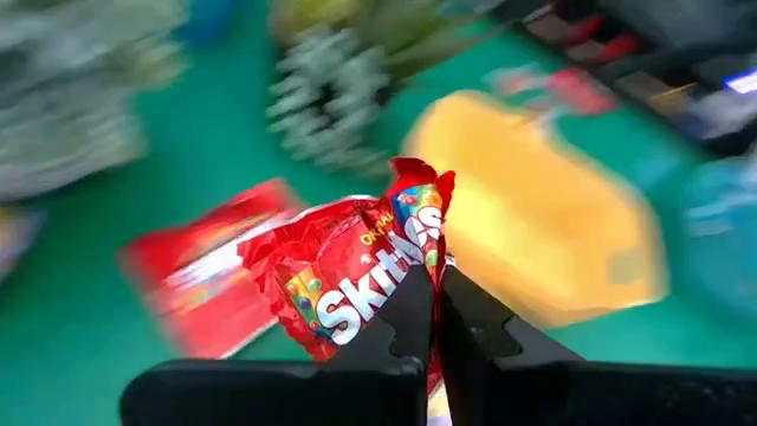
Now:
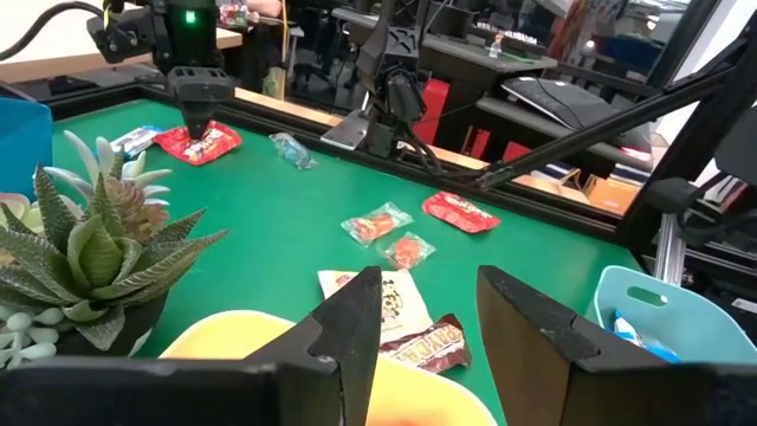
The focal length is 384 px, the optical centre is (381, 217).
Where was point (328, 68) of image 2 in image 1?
out of view
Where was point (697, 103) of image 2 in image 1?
out of view
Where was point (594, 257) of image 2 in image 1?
[678, 165]
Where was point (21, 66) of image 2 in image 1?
out of view
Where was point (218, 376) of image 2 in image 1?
on the gripper
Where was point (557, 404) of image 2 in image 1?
on the gripper
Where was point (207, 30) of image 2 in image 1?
moved
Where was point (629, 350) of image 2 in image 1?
on the gripper
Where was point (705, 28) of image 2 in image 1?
out of view
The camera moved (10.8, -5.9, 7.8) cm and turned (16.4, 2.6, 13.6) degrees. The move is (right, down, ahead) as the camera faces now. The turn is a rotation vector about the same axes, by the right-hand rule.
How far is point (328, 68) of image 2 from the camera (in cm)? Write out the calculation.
Match in image 1: out of view, so can't triangulate
Estimated depth ≈ 316.3 cm
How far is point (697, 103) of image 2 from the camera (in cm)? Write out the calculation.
Match in image 1: out of view, so can't triangulate
Estimated depth ≈ 44.1 cm
